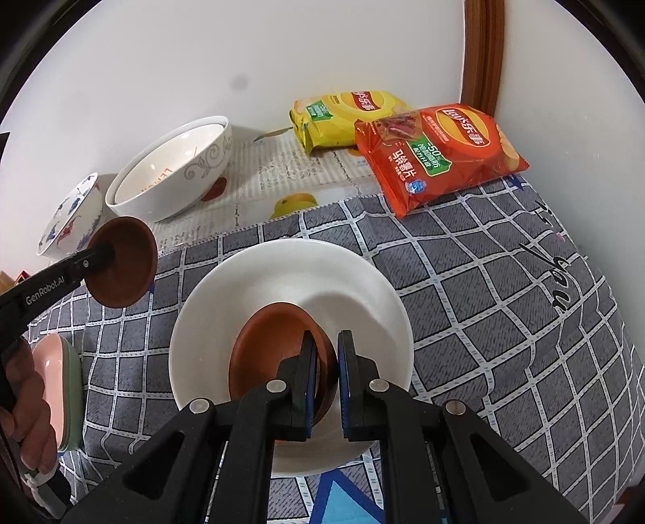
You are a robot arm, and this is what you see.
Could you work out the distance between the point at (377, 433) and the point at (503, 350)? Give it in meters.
About 0.118 m
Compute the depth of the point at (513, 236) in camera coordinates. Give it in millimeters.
About 192 mm
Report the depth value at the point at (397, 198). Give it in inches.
About 7.9 in
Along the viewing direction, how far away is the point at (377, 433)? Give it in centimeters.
About 6.5 cm
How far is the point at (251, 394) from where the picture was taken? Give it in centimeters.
About 7.2 cm
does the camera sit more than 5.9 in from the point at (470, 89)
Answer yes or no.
Yes
